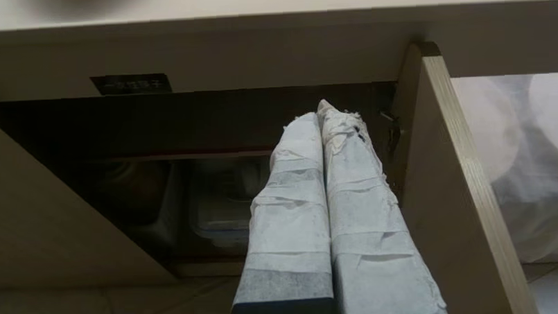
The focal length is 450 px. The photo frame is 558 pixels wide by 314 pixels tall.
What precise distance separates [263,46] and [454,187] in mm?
173

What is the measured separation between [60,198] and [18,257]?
33.6 cm

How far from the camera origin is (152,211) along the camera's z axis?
0.894 meters

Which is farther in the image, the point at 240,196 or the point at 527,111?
the point at 240,196

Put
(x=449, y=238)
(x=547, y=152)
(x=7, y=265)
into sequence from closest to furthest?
(x=449, y=238)
(x=547, y=152)
(x=7, y=265)

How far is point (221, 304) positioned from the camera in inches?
42.40

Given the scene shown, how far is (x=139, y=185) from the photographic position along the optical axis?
853mm

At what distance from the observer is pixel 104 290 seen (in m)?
1.102

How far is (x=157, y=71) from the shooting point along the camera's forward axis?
14.54 inches

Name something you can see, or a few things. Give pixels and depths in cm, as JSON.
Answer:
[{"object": "black label", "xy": [130, 84], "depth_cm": 38.5}]

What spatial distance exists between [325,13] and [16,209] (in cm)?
51.3

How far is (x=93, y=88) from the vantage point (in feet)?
1.271

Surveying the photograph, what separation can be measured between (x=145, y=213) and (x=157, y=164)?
4.42 inches

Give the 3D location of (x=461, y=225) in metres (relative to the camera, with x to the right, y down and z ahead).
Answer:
(0.125, 0.047, 0.303)

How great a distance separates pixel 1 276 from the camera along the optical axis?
950 millimetres

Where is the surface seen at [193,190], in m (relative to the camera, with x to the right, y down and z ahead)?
(-0.168, 0.068, 0.888)

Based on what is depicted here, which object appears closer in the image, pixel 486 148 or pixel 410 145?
pixel 410 145

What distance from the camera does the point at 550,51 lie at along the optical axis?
0.347 meters
